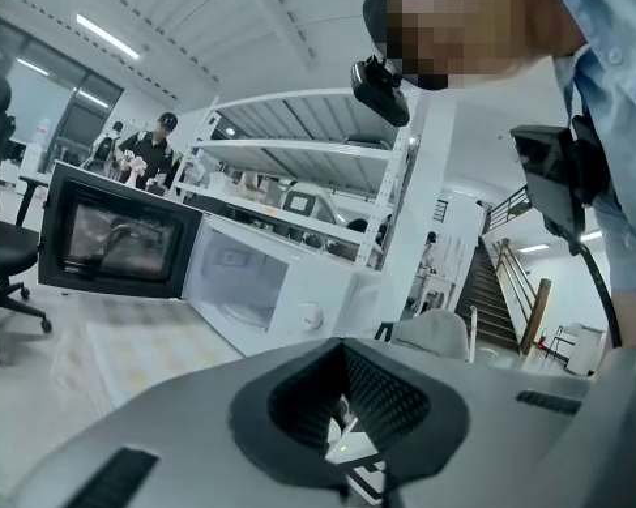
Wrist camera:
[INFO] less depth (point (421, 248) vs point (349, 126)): Point (421, 248).
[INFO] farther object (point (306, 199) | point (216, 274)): Point (306, 199).
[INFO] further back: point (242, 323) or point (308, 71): Point (308, 71).
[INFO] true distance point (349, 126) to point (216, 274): 140.7 centimeters.
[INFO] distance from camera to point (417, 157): 117.4 centimeters.
